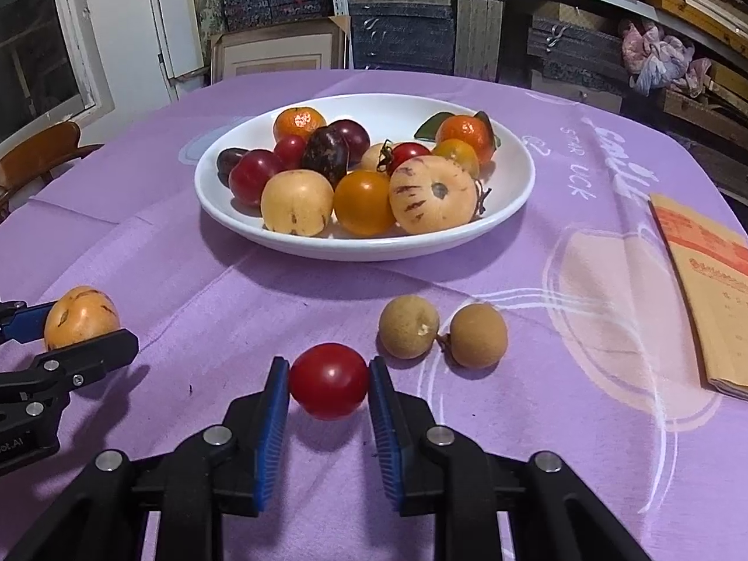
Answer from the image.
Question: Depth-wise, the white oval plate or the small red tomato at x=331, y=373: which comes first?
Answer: The small red tomato

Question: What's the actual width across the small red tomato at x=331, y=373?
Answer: 1.0 inches

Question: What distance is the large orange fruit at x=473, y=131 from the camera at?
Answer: 9.0 inches

